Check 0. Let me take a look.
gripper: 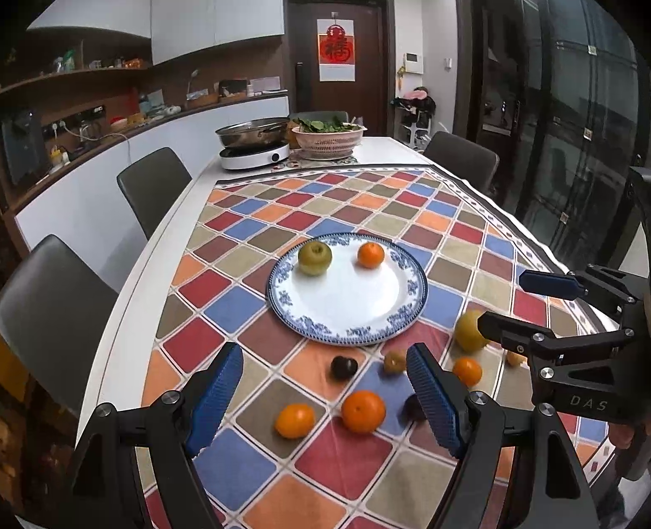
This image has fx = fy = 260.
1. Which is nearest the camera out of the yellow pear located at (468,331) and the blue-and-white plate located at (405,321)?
The yellow pear.
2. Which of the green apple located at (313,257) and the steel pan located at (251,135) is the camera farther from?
The steel pan is further away.
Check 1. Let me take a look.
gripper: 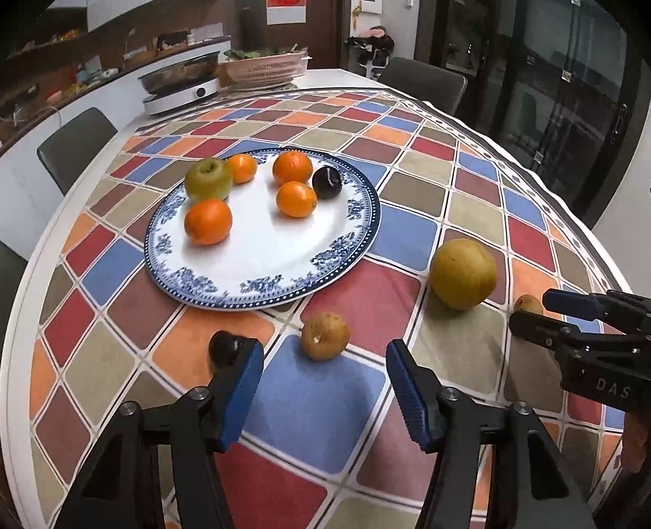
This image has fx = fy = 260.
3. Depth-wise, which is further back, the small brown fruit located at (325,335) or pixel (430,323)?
My answer is pixel (430,323).
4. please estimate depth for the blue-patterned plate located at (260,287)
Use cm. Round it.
Maybe 16 cm.
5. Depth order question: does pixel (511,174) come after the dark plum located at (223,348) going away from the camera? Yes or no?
yes
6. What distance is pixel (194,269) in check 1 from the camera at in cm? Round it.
Estimated at 18 cm.
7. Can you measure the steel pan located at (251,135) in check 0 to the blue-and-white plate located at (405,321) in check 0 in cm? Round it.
I'd say 71 cm.
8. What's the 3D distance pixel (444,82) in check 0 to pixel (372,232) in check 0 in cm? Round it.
approx 200 cm
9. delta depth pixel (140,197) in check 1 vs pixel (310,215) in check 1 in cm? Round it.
4 cm more distance.
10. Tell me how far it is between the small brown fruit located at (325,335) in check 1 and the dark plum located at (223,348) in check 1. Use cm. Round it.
It comes to 6 cm.
